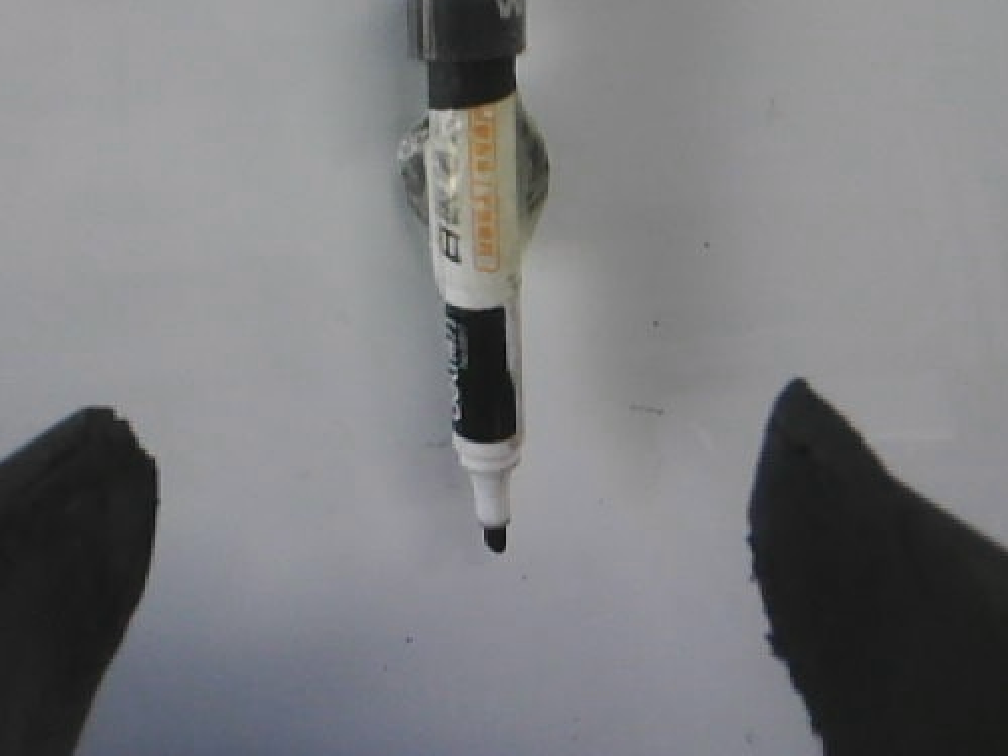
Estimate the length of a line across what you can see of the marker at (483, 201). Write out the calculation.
Real span ≈ 2.7 cm
Edges: (415, 209), (545, 195)
Apparent span = √((545 − 415)² + (209 − 195)²) = 131 px
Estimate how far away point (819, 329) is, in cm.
21.7
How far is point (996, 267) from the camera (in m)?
0.210
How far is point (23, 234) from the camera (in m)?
0.213
